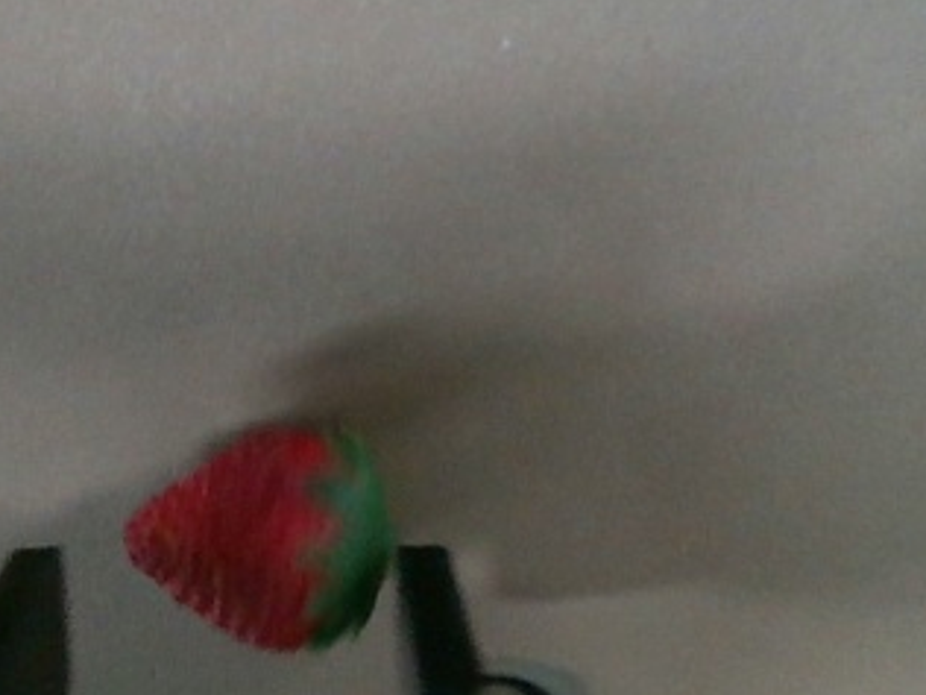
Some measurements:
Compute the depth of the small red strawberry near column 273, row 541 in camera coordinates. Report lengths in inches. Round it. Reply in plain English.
Maybe 6 inches.

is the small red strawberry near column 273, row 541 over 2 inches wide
no

